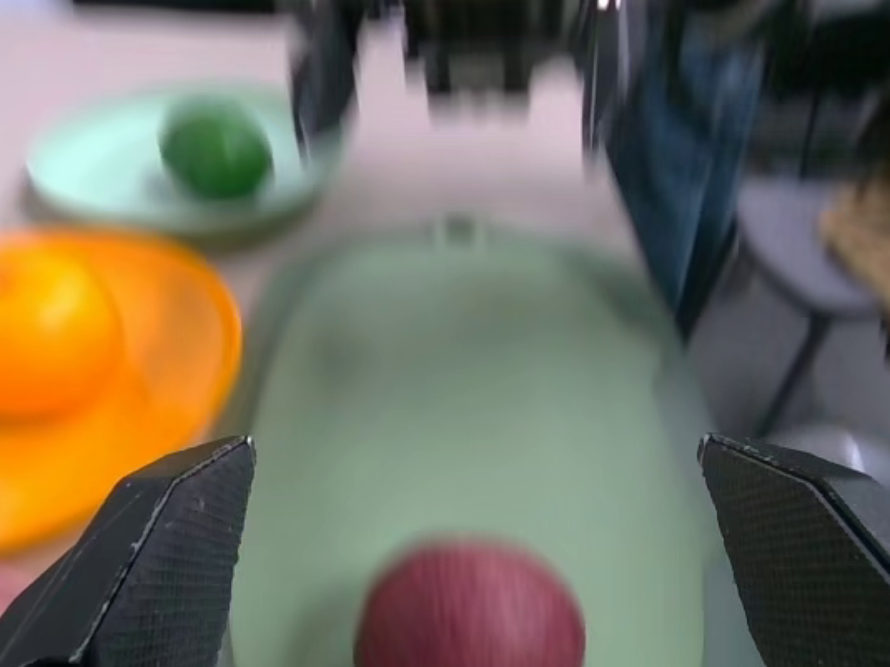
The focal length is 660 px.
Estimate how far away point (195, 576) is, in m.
0.08
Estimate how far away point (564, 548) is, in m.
0.23
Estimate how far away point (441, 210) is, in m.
0.40
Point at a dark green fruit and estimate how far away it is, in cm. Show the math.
Pixel: (218, 148)
Endpoints: (160, 148), (270, 148)
Size in pixels = 270 - 160 = 110 px
Physical size ≈ 6.3 cm
Distance from the camera = focal length * physical size / size in pixels = 660 * 6.3 / 110 = 37.8 cm
